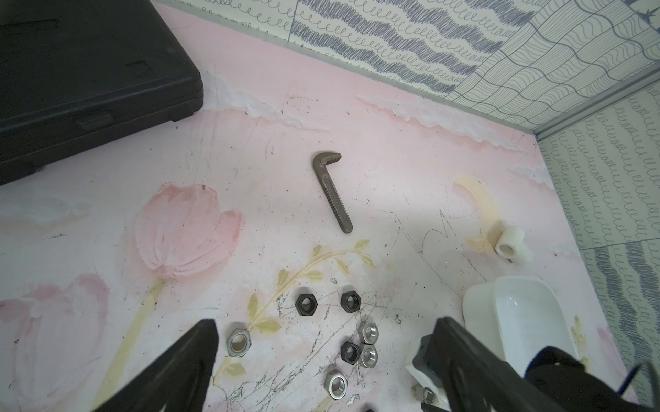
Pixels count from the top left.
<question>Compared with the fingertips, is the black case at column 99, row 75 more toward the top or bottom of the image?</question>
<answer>top</answer>
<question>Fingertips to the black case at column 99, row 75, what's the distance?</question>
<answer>~34.8 centimetres</answer>
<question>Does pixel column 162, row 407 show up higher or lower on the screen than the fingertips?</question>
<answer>lower</answer>
